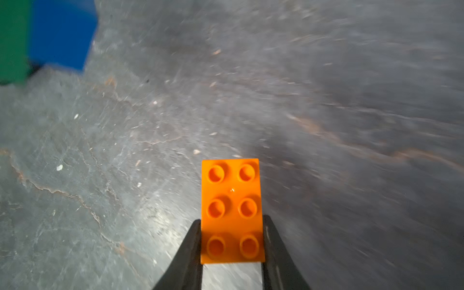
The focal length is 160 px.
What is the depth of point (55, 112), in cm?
21.0
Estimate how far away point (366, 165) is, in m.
0.139
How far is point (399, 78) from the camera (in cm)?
15.1
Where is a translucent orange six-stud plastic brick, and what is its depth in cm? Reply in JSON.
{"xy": [231, 185], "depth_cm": 8.7}
